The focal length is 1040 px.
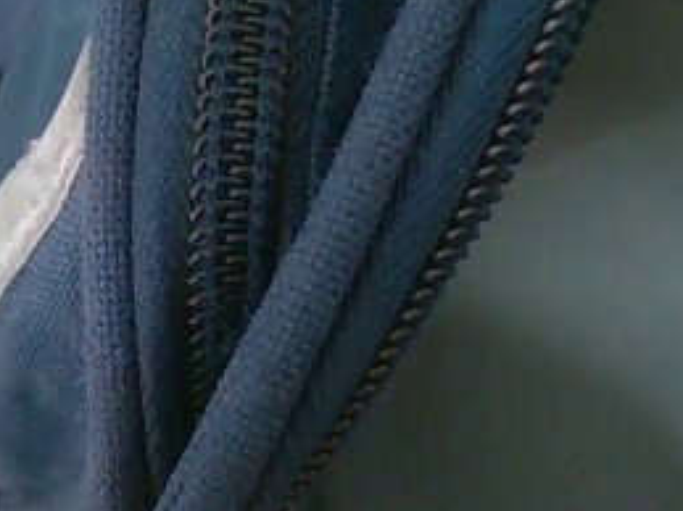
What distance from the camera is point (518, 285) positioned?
0.690 feet

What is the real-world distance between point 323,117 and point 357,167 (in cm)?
1.2

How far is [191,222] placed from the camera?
82 millimetres

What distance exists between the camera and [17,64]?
0.30 metres

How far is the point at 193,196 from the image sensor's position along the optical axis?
0.08 metres

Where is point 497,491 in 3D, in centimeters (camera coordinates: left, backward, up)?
(-3.0, -21.6, -4.7)

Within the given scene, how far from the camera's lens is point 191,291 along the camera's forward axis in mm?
83

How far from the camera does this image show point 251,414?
0.241 feet

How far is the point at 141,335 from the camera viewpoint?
0.08 metres

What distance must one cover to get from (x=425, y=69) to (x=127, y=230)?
0.03 meters

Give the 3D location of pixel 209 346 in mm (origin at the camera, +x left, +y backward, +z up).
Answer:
(11, -84, -7)

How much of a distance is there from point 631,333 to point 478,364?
0.03 meters

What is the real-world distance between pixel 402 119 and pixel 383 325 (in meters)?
0.01

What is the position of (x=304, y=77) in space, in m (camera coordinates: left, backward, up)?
(0.003, -0.085, 0.014)

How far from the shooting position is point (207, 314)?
0.08 metres

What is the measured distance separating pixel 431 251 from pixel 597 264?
0.13 meters

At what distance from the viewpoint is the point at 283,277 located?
7.5 cm
